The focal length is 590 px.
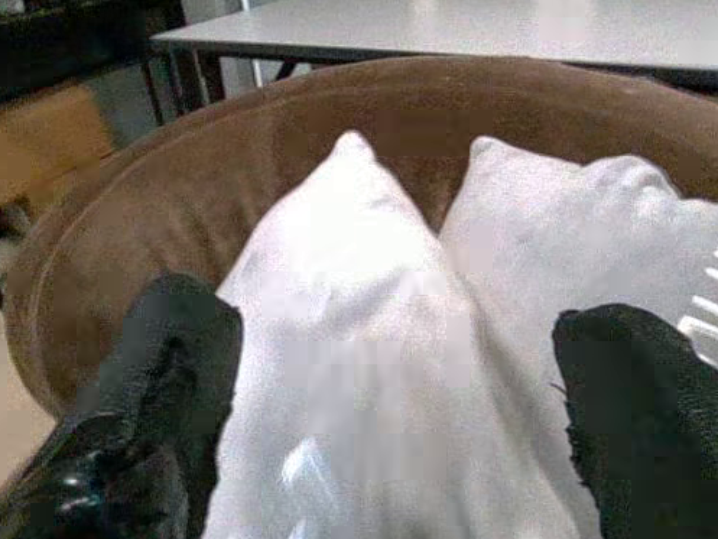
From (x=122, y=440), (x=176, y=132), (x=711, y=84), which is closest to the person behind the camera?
(x=122, y=440)

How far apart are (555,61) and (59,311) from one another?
23.05 inches

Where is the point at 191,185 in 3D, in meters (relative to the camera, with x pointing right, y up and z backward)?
(-0.188, 0.093, -0.661)

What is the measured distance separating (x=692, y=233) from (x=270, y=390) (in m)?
0.251

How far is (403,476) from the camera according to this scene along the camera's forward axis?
7.17 inches

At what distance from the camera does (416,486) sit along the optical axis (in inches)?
7.05

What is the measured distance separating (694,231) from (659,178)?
0.056 meters

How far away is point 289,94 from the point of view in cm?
67.8

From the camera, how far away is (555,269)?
355 millimetres

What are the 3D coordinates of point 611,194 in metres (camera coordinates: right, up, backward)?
(0.155, 0.046, -0.363)

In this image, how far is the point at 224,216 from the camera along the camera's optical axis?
664 mm

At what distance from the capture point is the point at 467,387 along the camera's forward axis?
19.7 cm

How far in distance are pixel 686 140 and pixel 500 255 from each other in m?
0.207

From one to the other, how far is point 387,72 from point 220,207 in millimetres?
238

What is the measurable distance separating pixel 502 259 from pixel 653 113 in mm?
226

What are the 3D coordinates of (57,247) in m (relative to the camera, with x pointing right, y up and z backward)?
(-0.322, 0.023, -0.628)

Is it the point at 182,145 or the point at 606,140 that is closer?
the point at 606,140

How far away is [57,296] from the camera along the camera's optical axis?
0.620m

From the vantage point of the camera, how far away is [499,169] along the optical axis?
1.479 feet

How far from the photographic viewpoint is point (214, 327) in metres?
0.092

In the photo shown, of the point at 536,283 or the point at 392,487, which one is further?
the point at 536,283

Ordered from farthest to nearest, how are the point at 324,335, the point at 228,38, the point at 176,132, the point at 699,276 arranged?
1. the point at 228,38
2. the point at 176,132
3. the point at 699,276
4. the point at 324,335

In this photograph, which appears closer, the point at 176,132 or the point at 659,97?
the point at 659,97
